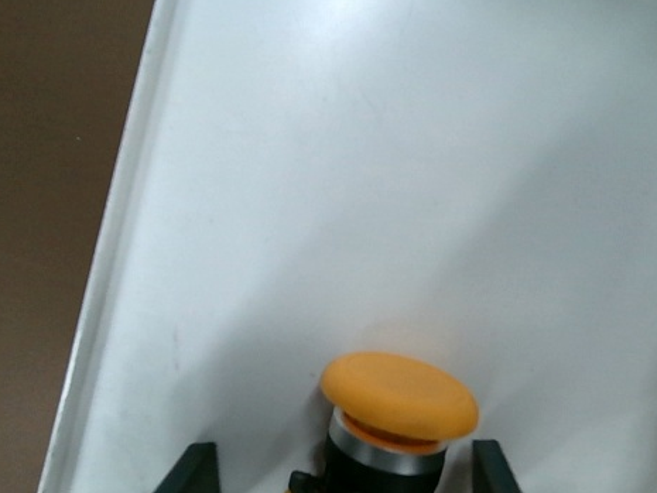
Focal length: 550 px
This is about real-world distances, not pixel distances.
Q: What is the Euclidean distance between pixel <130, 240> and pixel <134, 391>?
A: 1.7 inches
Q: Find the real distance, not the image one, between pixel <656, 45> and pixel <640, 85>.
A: 0.4 inches
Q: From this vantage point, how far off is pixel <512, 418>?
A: 6.2 inches
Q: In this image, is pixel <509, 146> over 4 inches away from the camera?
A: yes
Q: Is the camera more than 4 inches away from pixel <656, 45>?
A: yes
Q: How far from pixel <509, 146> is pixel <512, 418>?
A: 3.1 inches
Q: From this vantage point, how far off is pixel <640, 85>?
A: 5.7 inches
